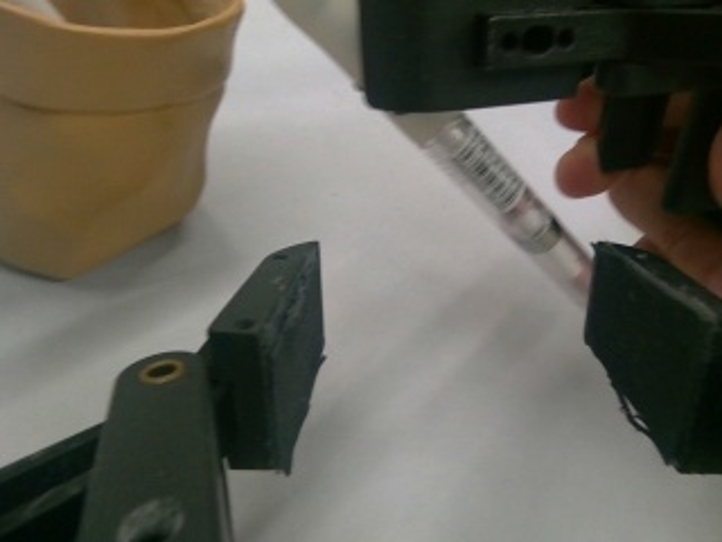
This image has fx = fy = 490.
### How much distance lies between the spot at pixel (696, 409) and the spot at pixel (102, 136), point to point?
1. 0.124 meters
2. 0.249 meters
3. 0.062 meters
1.

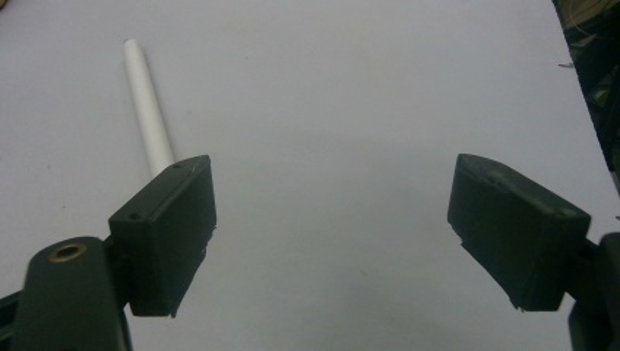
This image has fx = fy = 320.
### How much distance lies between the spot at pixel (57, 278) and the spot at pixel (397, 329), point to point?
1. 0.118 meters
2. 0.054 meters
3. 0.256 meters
1.

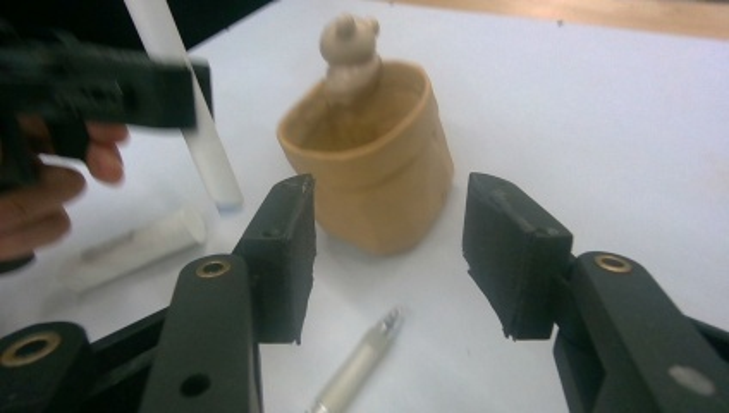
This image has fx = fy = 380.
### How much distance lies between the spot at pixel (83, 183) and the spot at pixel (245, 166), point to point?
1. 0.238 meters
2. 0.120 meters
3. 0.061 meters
2.

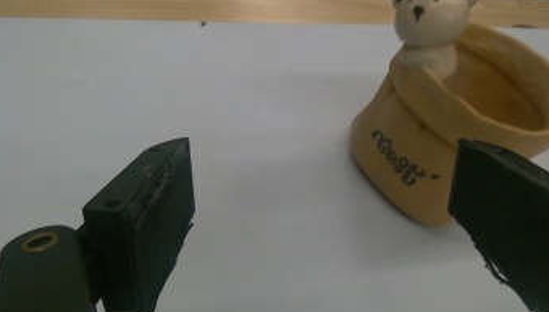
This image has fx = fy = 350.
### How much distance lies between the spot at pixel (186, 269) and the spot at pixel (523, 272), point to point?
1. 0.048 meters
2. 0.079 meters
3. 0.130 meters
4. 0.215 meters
3.

